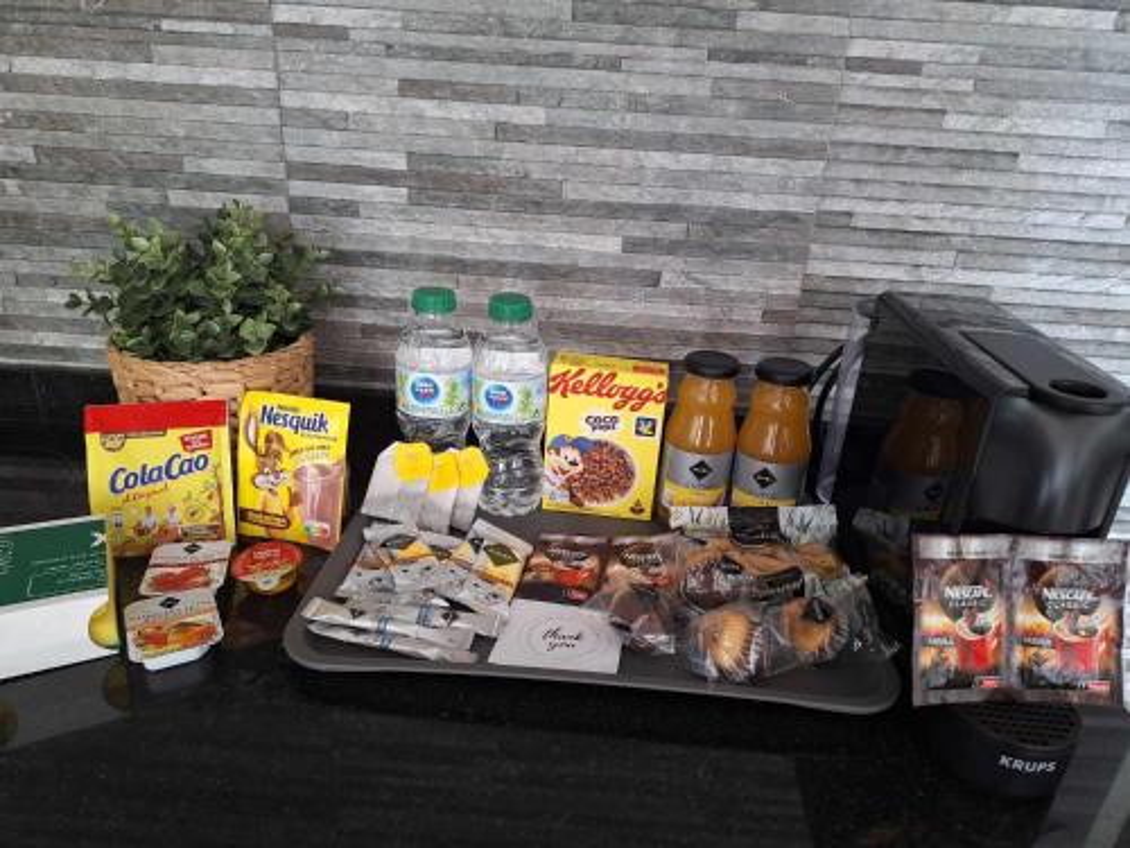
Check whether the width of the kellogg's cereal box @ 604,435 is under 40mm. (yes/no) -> no
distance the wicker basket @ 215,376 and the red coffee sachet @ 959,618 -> about 554mm
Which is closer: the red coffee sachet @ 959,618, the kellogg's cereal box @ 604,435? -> the red coffee sachet
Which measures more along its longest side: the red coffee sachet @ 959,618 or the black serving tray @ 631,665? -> the black serving tray
